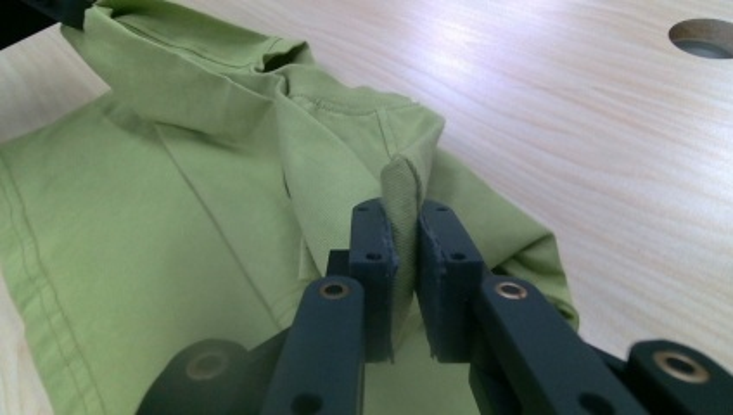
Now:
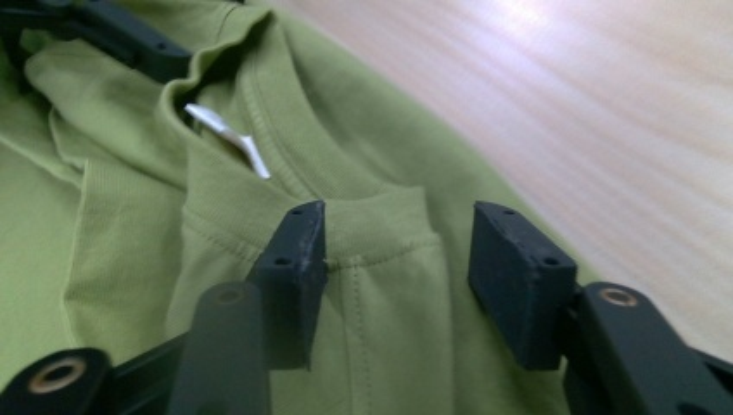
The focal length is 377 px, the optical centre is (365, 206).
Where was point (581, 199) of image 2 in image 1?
[469, 156]
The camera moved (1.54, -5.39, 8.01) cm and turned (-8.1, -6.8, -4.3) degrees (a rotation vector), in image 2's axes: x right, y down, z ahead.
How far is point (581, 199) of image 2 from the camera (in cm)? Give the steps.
In image 1: (469, 156)
Lens distortion: small
With the camera's turn undone = (469, 156) rotated by (8.1, 6.8, 4.3) degrees = (529, 107)
Shift in y = 107 − 199 = -92 px
Pixels from centre = 107 − 206 = -99 px
Depth = (focal length × move down − pixels from centre × move ahead) / shift = (377 × (-5.39) − (-99) × 8.01) / (-92) = (-2032.03 − (-792.99)) / (-92) = -1239.04 / (-92) = 13.5 cm
